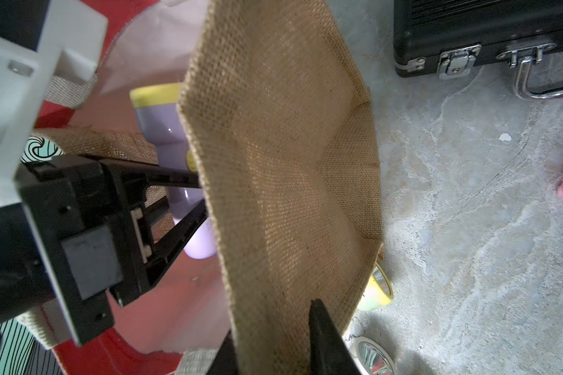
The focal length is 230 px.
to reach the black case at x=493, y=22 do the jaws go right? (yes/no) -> Yes.
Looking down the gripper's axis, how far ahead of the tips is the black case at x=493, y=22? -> Around 6.0 in.
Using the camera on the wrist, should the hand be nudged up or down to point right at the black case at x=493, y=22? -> Up.
